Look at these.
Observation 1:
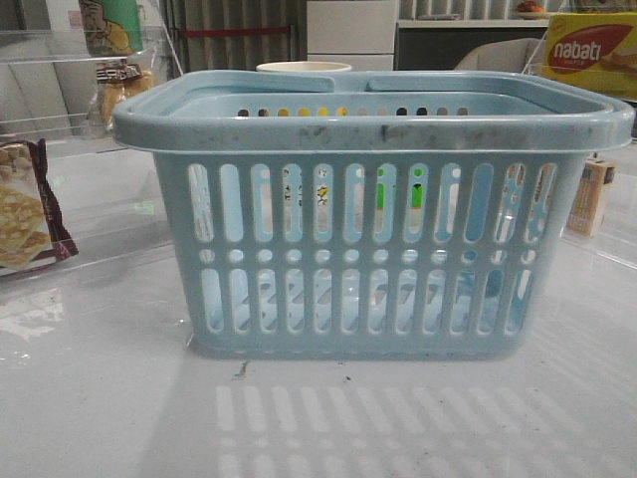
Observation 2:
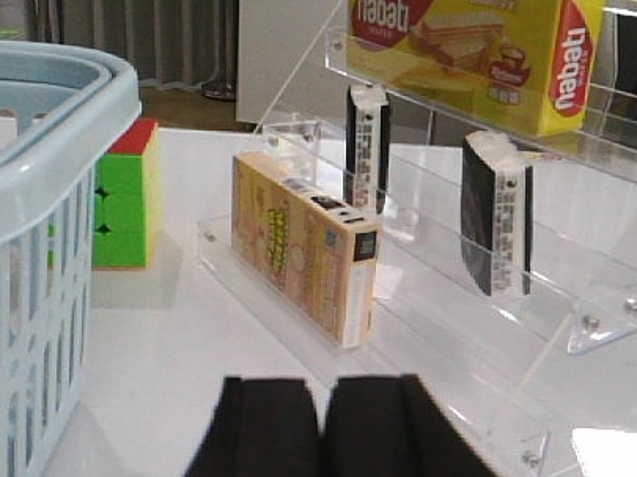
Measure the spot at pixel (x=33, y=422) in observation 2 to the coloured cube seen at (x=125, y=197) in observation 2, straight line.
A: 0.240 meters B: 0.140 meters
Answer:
A
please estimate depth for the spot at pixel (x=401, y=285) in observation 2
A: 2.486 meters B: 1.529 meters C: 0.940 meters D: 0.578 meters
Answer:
D
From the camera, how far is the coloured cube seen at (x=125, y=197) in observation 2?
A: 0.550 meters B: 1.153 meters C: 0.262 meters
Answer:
A
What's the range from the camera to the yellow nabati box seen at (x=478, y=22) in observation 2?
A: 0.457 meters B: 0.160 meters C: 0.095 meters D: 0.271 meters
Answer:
A
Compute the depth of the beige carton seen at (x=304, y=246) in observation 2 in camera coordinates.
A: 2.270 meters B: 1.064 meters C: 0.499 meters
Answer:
C
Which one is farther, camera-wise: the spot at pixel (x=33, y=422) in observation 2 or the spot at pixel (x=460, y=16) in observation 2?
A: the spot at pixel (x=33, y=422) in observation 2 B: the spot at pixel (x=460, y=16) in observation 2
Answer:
B
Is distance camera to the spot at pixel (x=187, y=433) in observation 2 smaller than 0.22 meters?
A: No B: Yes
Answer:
A
